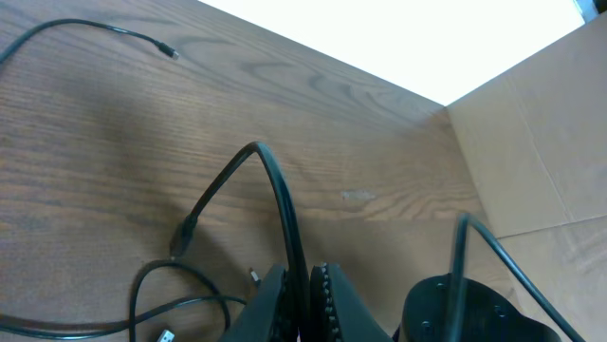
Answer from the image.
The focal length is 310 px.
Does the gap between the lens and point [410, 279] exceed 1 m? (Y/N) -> N
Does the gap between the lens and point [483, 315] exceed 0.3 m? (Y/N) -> N
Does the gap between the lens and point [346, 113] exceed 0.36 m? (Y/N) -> Y
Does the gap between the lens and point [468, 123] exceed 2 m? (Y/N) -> N
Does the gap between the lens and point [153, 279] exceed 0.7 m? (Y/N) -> N
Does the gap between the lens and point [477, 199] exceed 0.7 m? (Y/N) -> Y
